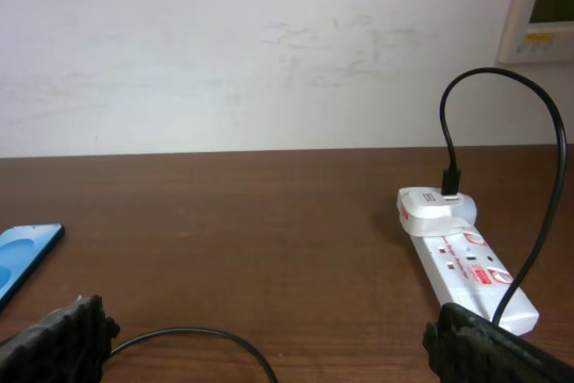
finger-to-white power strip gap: 27.3 centimeters
